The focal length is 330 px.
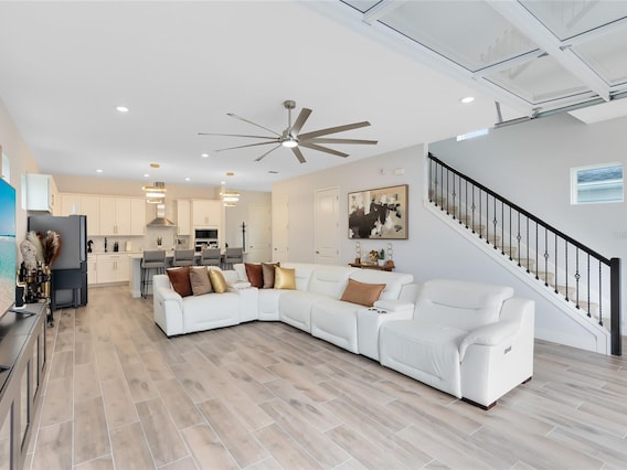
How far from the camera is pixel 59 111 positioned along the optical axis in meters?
3.73

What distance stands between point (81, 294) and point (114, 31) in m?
5.22

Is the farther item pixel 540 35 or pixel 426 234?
pixel 426 234

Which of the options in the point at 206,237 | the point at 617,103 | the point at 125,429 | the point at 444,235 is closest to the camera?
the point at 125,429

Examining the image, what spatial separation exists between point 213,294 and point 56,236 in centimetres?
305

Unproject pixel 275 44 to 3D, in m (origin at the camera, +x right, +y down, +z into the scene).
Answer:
(-0.30, -1.49, 2.54)

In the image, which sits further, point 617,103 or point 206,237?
point 206,237

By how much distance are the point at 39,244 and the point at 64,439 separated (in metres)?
4.51

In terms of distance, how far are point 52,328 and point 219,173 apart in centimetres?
446

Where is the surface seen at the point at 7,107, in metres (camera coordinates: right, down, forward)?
(-3.47, -1.44, 3.53)

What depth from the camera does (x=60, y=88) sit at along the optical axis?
10.3ft

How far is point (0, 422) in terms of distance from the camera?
1256 mm

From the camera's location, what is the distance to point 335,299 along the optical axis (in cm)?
441

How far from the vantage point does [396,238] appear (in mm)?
5882

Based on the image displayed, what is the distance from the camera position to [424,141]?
17.5 ft

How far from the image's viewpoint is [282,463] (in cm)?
191

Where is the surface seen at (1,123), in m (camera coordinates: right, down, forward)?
(-3.32, -1.19, 3.32)

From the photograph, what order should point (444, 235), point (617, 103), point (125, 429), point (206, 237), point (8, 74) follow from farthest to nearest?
point (206, 237) > point (444, 235) > point (617, 103) > point (8, 74) > point (125, 429)

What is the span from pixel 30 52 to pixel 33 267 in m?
3.31

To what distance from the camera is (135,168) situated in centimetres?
695

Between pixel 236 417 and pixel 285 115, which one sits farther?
pixel 285 115

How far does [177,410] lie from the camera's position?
7.96 feet

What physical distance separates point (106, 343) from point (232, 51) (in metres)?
3.61
